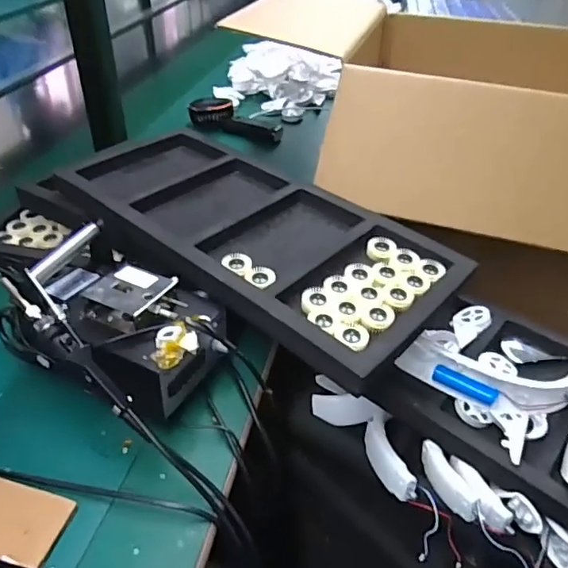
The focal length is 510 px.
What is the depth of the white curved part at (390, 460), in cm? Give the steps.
Endpoints: (368, 421), (411, 500)
Actual span ≈ 9.6 cm
Apparent span = sqrt((411 - 368)^2 + (500 - 421)^2) = 90 px
Depth = focal length * actual span / apparent span = 510 * 9.6 / 90 = 54.4 cm
